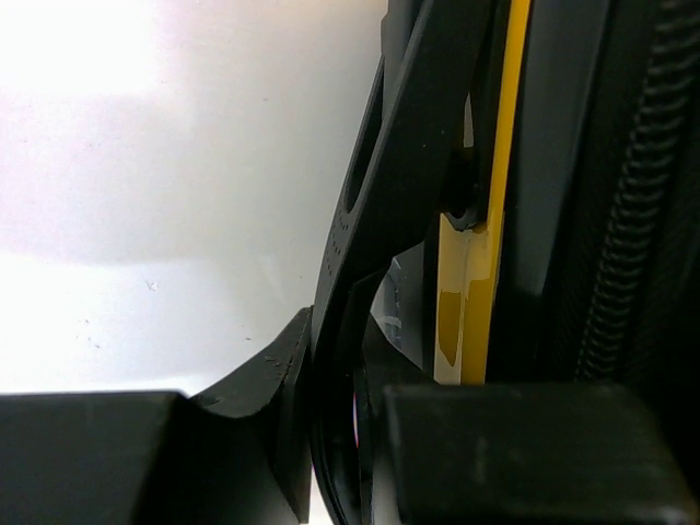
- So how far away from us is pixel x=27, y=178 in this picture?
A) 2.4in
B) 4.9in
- B
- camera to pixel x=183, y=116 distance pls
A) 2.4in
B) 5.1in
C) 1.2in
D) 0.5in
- B
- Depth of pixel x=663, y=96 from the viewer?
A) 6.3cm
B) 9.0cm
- A
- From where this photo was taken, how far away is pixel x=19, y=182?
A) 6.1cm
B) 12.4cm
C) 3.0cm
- B
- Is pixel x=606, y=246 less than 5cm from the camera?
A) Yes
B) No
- B
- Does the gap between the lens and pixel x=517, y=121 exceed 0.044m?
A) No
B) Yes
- B
